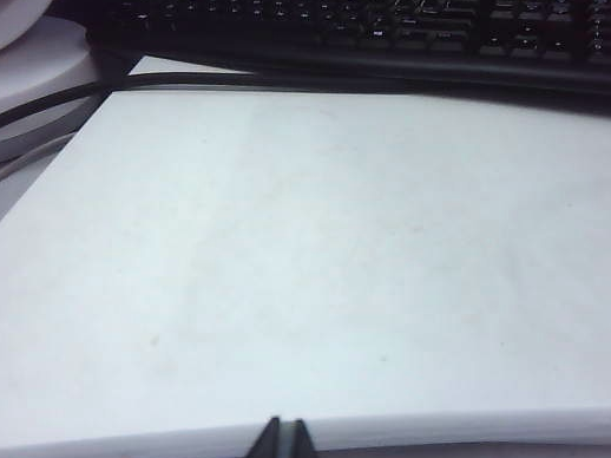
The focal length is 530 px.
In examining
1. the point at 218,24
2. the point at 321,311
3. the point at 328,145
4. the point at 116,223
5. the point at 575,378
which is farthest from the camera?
the point at 218,24

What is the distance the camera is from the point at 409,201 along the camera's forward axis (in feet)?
0.847

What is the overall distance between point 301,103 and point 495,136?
123 millimetres

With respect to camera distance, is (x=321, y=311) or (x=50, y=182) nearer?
(x=321, y=311)

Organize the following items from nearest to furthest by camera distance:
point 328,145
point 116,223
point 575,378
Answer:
point 575,378 < point 116,223 < point 328,145

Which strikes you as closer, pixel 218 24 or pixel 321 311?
pixel 321 311

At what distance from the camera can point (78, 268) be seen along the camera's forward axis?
0.758 feet

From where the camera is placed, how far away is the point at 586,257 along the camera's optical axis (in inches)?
8.73

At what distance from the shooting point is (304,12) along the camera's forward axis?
0.392m

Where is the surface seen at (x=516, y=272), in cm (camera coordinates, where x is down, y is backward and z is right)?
(1.8, -21.8, 8.7)

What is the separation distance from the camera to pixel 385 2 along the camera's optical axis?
1.287 feet

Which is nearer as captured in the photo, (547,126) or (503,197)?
(503,197)

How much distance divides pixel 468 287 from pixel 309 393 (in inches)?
3.09

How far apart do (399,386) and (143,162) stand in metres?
0.187

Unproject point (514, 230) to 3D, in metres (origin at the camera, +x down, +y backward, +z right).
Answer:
(0.001, -0.238, 0.095)

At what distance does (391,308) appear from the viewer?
20.6 cm

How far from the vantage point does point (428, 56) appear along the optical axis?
0.334 m

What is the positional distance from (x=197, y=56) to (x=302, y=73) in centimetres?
8.0

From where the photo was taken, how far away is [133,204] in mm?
264

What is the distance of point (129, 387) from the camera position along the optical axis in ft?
0.608

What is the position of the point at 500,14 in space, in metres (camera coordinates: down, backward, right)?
(-0.147, -0.358, 0.134)

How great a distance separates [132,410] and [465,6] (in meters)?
0.337

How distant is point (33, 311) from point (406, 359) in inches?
5.60
